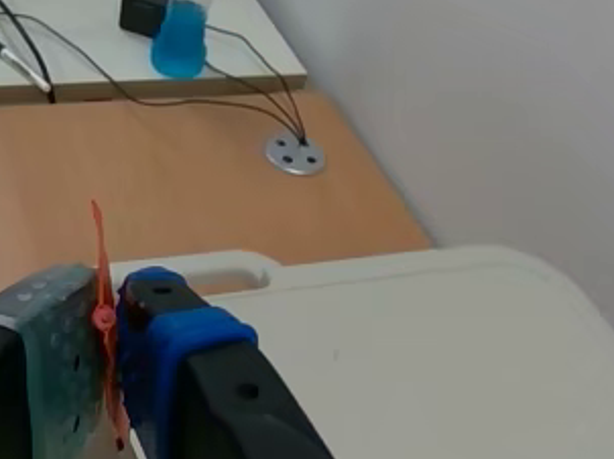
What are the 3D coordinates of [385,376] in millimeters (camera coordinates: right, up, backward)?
(44, -86, -469)

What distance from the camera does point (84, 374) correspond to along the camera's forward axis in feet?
0.39

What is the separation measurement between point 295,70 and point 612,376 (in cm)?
65.7

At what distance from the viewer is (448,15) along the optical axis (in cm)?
85.5

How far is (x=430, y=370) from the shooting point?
1.586ft

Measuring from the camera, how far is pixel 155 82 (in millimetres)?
972

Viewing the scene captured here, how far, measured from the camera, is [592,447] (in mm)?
477

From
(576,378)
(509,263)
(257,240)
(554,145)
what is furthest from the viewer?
(257,240)

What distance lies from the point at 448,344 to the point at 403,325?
29 millimetres

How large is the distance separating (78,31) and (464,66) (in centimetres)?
48.0

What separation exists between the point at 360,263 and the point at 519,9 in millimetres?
367

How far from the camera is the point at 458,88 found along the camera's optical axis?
0.85m

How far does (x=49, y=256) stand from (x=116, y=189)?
123 millimetres

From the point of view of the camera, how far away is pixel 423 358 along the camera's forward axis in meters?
0.49

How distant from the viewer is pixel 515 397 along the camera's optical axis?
1.598 feet

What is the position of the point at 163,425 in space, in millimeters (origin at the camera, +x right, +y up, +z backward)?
(-19, -26, -102)

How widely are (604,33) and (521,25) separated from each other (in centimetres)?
9.2

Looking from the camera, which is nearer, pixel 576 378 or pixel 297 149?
pixel 576 378

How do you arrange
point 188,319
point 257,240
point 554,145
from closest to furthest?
point 188,319 → point 554,145 → point 257,240

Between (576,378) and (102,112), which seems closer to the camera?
(576,378)

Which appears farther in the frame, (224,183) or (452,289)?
(224,183)

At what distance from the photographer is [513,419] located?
475 millimetres

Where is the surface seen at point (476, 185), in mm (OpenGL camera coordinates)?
(169, 43, -847)
